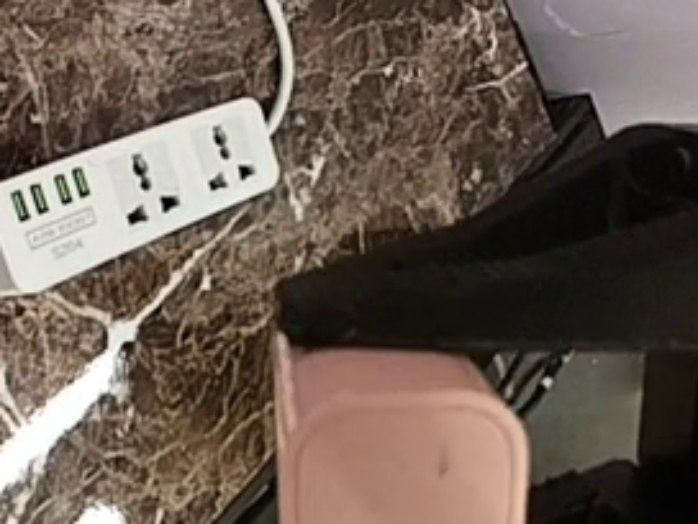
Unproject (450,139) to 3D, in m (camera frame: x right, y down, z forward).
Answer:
(0.070, -0.085, 0.605)

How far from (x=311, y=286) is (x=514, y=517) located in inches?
1.45

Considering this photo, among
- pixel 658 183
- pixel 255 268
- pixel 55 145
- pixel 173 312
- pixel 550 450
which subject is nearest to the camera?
pixel 658 183

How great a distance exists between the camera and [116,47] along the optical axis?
16.47 inches

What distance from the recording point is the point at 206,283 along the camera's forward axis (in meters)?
0.453

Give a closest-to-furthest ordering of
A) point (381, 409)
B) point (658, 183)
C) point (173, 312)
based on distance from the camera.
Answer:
1. point (381, 409)
2. point (658, 183)
3. point (173, 312)

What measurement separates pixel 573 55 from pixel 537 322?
2.252 feet

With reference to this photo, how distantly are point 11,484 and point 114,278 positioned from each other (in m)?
0.109

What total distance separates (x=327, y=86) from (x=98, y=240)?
20.1 cm

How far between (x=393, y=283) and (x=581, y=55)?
2.247 feet

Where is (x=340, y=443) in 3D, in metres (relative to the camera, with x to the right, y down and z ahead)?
(-0.001, 0.019, 0.092)

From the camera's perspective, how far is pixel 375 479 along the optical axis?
0.304ft

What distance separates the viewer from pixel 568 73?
2.467 ft

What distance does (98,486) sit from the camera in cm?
39.9

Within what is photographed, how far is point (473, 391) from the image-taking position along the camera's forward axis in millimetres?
93

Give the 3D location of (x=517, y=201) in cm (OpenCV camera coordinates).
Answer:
(2.6, -0.9, 13.3)

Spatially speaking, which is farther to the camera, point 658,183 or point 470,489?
point 658,183

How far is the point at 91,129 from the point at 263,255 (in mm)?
122

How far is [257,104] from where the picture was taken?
483 mm

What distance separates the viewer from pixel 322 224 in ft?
1.690

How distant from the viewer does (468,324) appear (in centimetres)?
10.2

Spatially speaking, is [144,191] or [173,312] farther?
[173,312]

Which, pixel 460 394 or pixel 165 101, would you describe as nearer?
pixel 460 394
